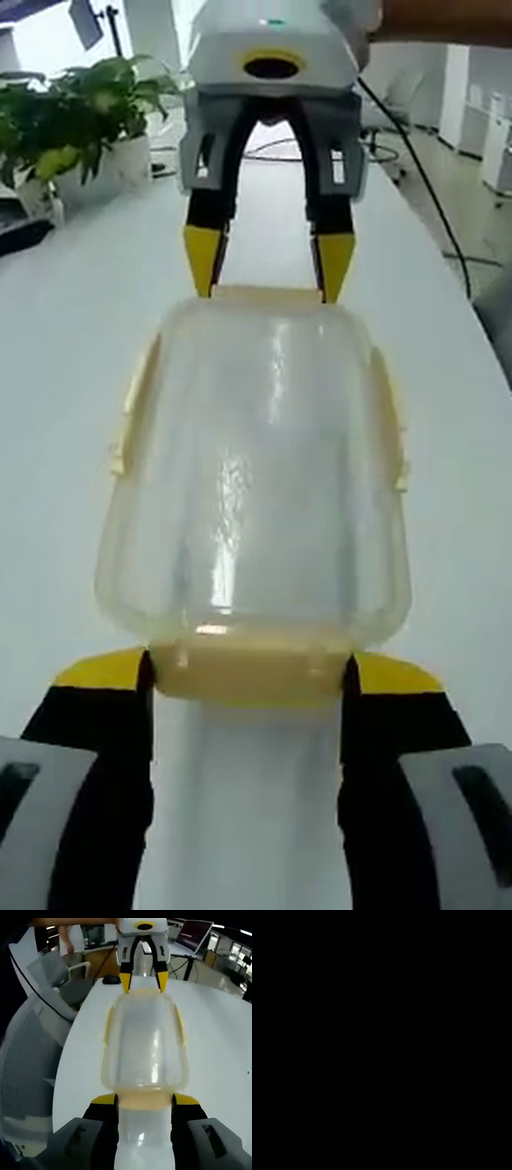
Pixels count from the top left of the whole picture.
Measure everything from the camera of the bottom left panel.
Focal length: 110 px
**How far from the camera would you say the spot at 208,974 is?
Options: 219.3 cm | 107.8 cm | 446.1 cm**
219.3 cm

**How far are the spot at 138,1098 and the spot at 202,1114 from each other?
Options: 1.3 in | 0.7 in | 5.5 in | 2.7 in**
2.7 in

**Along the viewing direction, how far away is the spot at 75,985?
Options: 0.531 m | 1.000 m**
1.000 m

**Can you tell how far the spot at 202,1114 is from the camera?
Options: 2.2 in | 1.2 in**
2.2 in

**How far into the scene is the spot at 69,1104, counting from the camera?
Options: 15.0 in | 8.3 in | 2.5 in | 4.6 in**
8.3 in

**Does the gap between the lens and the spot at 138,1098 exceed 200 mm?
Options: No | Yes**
No

